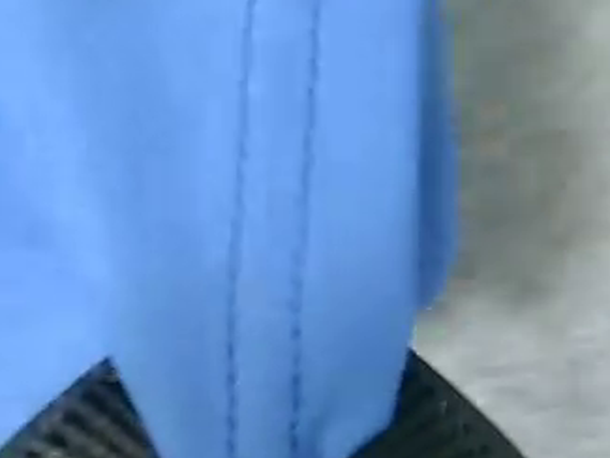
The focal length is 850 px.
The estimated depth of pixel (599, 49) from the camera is 14.9 centimetres.
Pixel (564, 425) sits 18.5 centimetres from the camera.
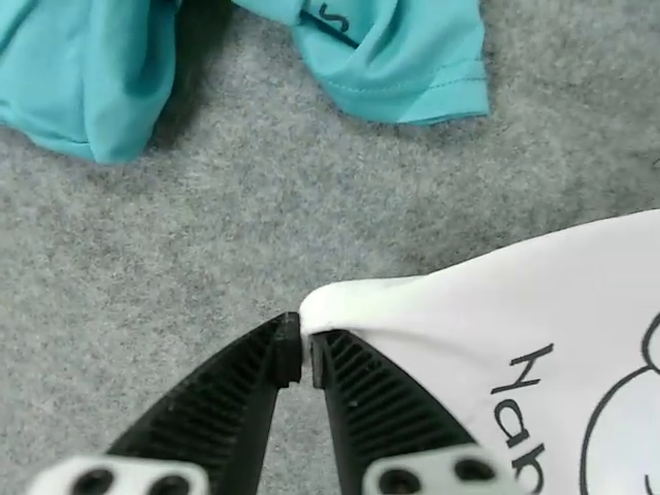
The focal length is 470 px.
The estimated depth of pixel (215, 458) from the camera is 7.9 centimetres.
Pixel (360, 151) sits 18.3 centimetres from the camera.
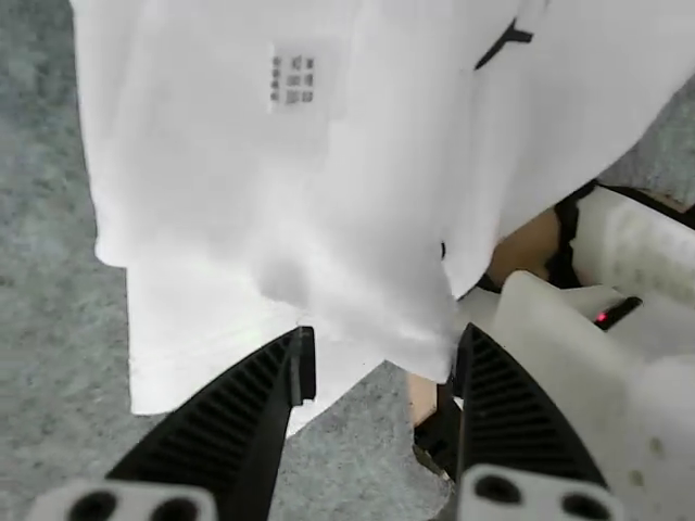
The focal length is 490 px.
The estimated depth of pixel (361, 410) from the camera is 18.6 centimetres.
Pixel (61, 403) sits 15.3 centimetres from the camera.
